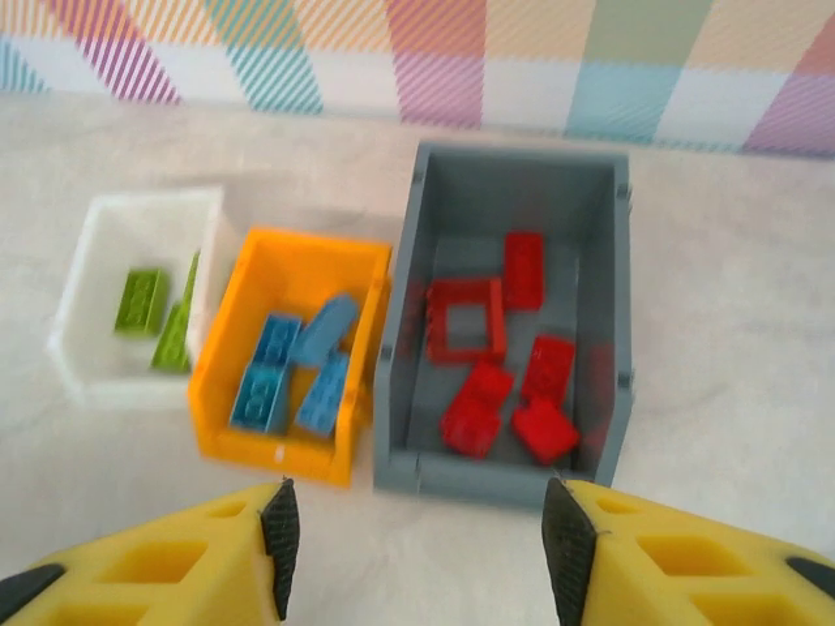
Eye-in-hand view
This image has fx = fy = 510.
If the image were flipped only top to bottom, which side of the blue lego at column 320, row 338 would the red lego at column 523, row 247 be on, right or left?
Right.
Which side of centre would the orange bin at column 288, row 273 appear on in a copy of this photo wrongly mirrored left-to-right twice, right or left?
Left.
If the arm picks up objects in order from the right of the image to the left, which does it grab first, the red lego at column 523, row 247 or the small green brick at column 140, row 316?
The red lego.
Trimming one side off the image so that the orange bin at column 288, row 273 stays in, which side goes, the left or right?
Right.
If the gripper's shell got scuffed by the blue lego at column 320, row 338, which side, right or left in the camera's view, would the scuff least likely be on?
Right.
